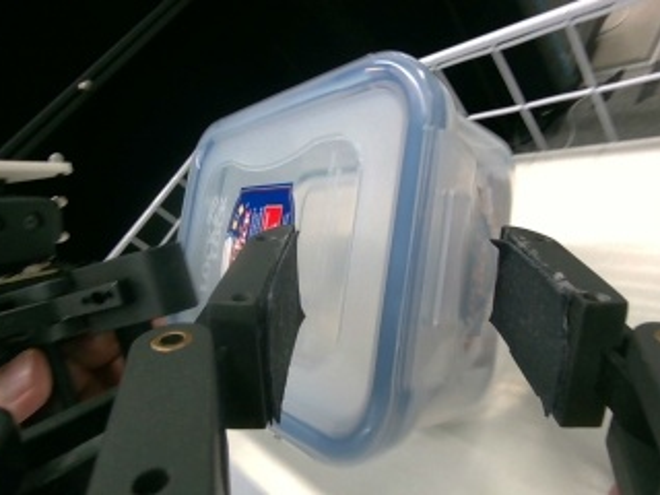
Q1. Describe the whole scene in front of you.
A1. A clear plastic container with a blue-edged lid is tilted between the black jaws of the gripper. It is above a white surface, with white wire bars behind it and a dark area at the upper left. Part of a person's hand shows at the left edge.

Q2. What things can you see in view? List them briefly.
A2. Plastic container, black gripper, white wire rack, fingers

Q3. What's the range from the camera to the surface at column 592, row 341 (millimeters)?
A3. 72 mm.

Q4. Report the depth value at the box at pixel column 370, row 227. (in millimeters)
A4. 101 mm.

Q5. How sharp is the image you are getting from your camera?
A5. It is somewhat soft and grainy, with little fine detail.

